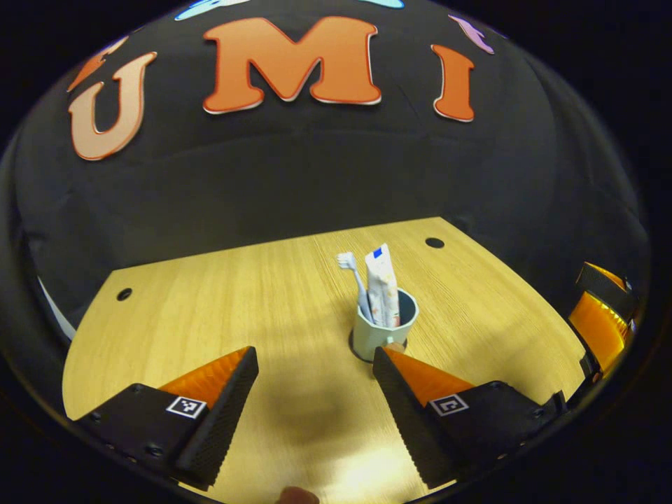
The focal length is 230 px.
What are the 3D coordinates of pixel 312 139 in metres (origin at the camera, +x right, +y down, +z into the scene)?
(-0.044, -0.273, 0.423)

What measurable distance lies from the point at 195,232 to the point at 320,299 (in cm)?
35.6

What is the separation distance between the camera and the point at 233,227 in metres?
0.494

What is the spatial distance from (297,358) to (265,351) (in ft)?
0.172

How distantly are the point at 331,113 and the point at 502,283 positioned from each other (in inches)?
22.82

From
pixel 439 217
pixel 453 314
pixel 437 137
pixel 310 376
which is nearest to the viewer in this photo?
pixel 310 376

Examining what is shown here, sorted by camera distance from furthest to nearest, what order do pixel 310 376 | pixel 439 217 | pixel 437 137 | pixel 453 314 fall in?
1. pixel 439 217
2. pixel 437 137
3. pixel 453 314
4. pixel 310 376

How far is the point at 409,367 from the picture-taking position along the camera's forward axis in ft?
0.359

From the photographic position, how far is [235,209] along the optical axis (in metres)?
0.467

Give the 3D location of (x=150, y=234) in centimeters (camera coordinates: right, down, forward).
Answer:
(-46.4, -5.6, 42.0)

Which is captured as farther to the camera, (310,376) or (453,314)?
(453,314)

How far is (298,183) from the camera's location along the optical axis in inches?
18.76

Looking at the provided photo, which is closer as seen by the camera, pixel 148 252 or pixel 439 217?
pixel 148 252

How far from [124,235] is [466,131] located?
0.969 m

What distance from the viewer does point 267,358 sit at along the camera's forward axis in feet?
0.946

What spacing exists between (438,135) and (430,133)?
2.3 centimetres

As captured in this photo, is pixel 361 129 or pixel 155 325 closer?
pixel 155 325

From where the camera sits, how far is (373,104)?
40.4cm

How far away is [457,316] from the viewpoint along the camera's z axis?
1.155 ft

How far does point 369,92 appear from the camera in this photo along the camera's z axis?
1.244ft

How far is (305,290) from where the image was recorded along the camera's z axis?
16.69 inches

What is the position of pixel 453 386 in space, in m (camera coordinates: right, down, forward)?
(0.061, 0.074, 0.080)

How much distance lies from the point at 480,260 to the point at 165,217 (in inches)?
31.25
